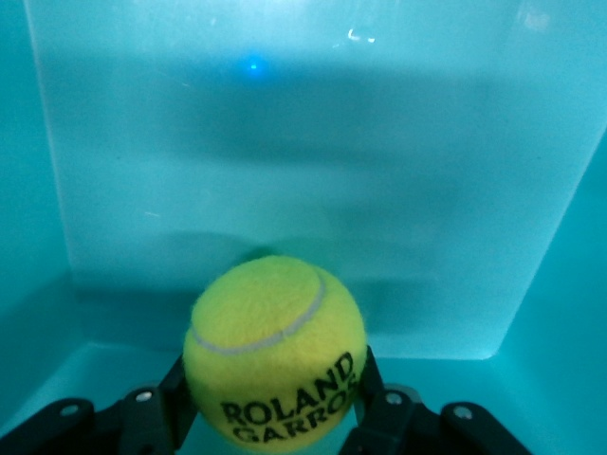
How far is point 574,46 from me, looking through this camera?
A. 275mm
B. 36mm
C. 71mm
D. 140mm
D
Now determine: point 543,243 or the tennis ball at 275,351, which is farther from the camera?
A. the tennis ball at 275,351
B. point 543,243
B
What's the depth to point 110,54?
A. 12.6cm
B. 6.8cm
A
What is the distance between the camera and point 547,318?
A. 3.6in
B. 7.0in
B
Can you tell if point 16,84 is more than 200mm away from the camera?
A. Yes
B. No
B
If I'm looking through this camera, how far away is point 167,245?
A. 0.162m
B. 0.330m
A
